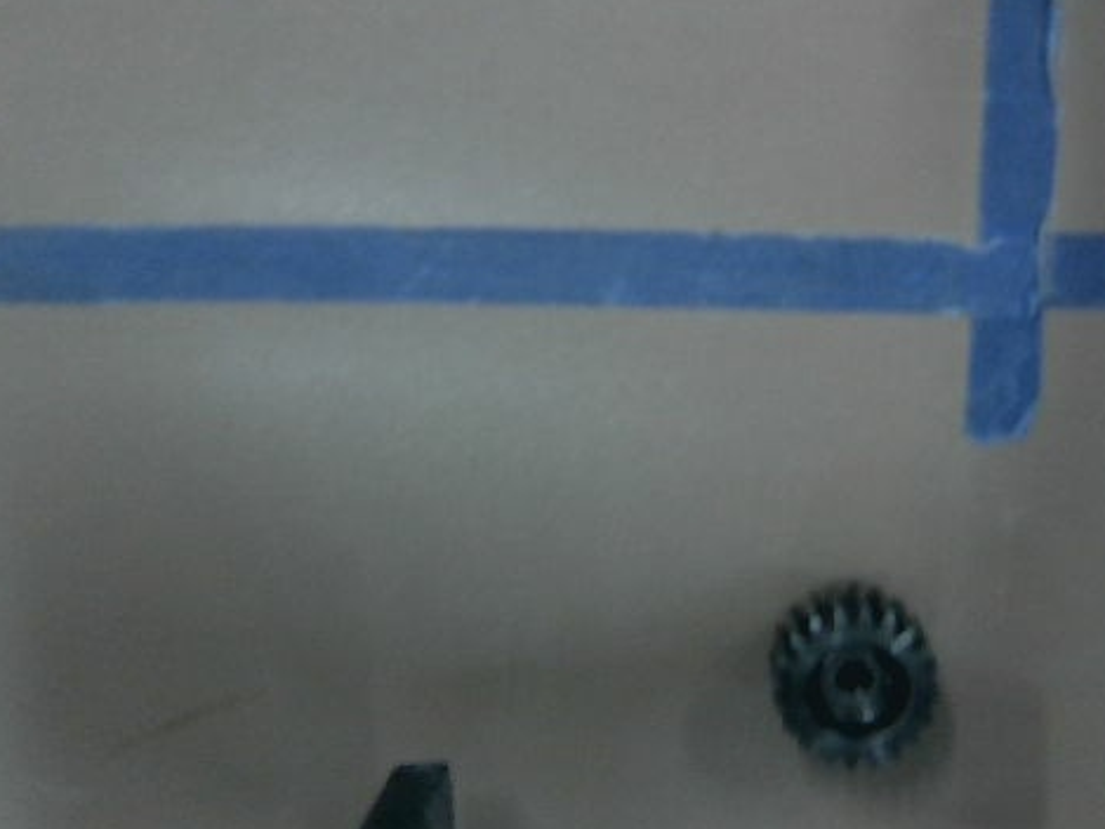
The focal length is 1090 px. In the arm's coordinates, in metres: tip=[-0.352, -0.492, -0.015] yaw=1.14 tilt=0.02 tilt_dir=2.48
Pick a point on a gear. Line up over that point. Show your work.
Gear: pixel (854, 662)
Going straight down, the gripper lands at: (779, 782)
Offset right in the picture ≈ 0.010 m
Offset up in the picture ≈ 0.021 m
Picture right, in the arm's axes = (cos(yaw), sin(yaw)) = (cos(1.14), sin(1.14)) = (0.418, 0.909)
Picture up, in the arm's axes = (-sin(yaw), cos(yaw)) = (-0.909, 0.418)
Move = offset right · picture right + offset up · picture up = 0.010 · (0.418, 0.909) + 0.021 · (-0.909, 0.418) = (-0.015, 0.018) m
Goal = tip + move = (-0.352, -0.492) + (-0.015, 0.018) = (-0.367, -0.474) m
Length of the move = √((-0.015)² + 0.018²) = 0.023 m
Lined up before the move (within 0.02 m)? 0.023 ≥ 0.02, so no
